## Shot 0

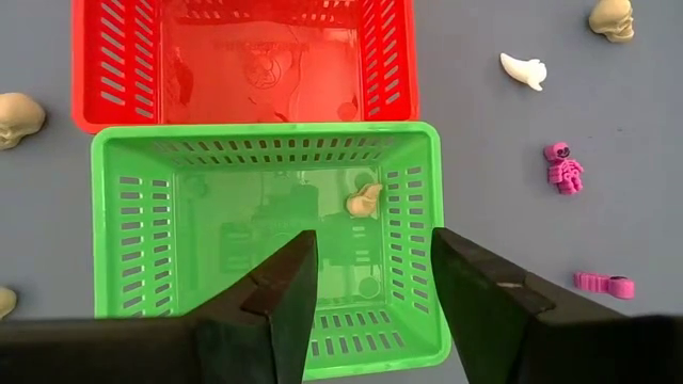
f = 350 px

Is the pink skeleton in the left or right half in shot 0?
right
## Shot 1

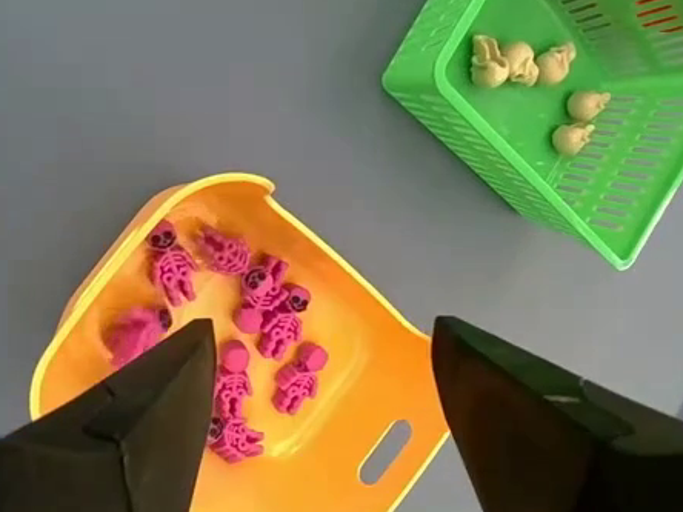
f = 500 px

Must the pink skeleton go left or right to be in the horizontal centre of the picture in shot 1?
right
